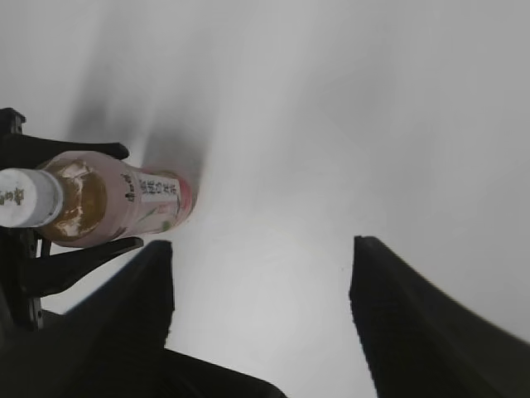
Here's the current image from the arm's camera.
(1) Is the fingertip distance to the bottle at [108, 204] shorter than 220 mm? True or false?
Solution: True
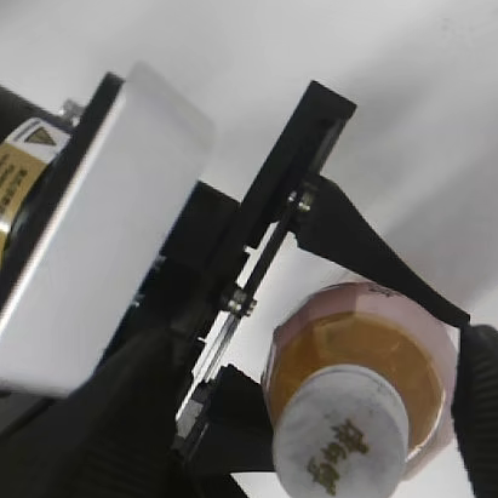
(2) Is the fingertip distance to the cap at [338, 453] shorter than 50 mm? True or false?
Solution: True
